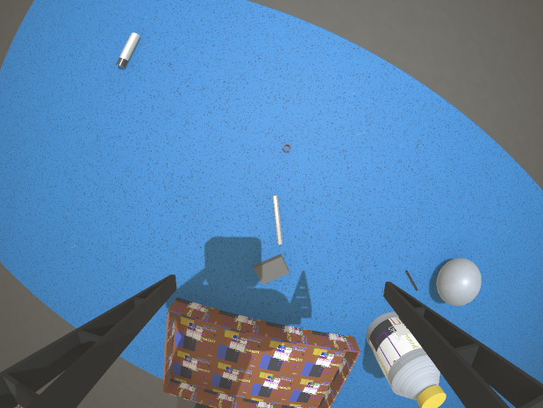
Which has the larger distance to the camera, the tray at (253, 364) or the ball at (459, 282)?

The tray

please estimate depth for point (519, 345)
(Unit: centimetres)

About 34.4 cm

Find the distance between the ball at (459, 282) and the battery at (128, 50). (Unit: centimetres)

About 52.6 cm

